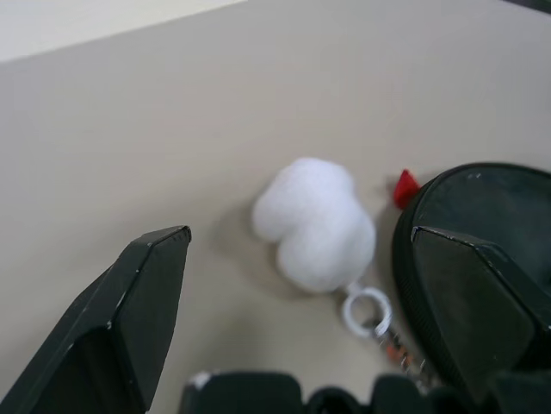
[INFO] farther-by the white fluffy pom-pom near [317, 223] vs the spot at pixel [164, 357]: 3 inches.
[INFO] range to the spot at pixel [550, 251]: 8 inches.
[INFO] the spot at pixel [448, 239] distance from lens: 3 inches.
